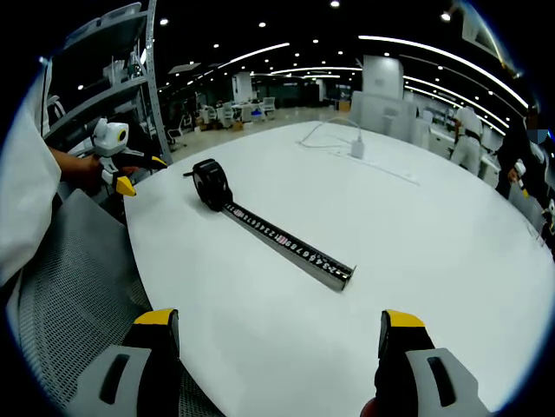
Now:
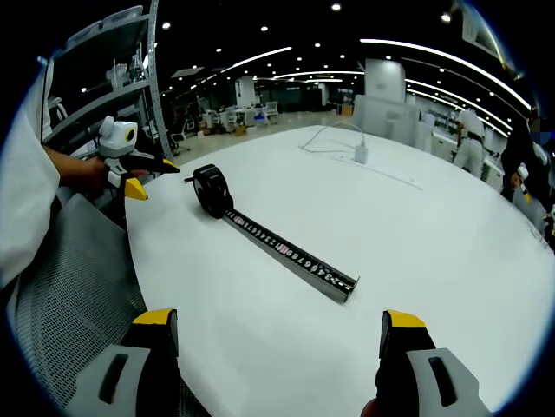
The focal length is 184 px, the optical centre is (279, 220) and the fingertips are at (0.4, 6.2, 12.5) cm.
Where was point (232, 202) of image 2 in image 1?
[232, 196]
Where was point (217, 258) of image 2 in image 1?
[217, 250]
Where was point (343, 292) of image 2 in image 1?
[341, 280]
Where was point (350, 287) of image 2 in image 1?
[347, 275]
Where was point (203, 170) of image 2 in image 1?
[203, 165]
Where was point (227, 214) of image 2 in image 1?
[227, 207]
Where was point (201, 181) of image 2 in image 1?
[201, 175]
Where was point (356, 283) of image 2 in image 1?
[353, 272]
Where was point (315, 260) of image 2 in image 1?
[313, 250]
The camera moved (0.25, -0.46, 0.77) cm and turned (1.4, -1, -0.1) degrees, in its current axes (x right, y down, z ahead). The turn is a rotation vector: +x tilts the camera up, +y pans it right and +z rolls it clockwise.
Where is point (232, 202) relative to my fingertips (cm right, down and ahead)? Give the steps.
Match in image 1: (232, 196)
Lens distortion: small
Without the rotation = (232, 196) rotated by (-1.4, 1, 0.1) degrees = (236, 201)
Shift in x = 236 - 232 = 4 px, too small to triangulate
Depth ≈ 31.6 cm
Right of the camera ≈ -8.3 cm
Down from the camera ≈ -3.1 cm
From the fingertips = (right, down, depth) - fingertips = (-8.3, -3.1, 31.6) - (0.4, 6.2, 12.5) = (-8.7, -9.3, 19.1) cm
Is that point where the fingertips would close? no
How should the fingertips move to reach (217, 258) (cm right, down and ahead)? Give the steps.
Match in image 1: (217, 250)
Lens distortion: small
Without the rotation = (217, 250) rotated by (-1.4, 1, 0.1) degrees = (220, 254)
Shift in y = 254 - 258 = -4 px, too small to triangulate
Depth ≈ 23.8 cm
Right of the camera ≈ -8.6 cm
Down from the camera ≈ 5.2 cm
From the fingertips = (right, down, depth) - fingertips = (-8.6, 5.2, 23.8) - (0.4, 6.2, 12.5) = (-9.0, -1.0, 11.3) cm
Is that point where the fingertips would close? no
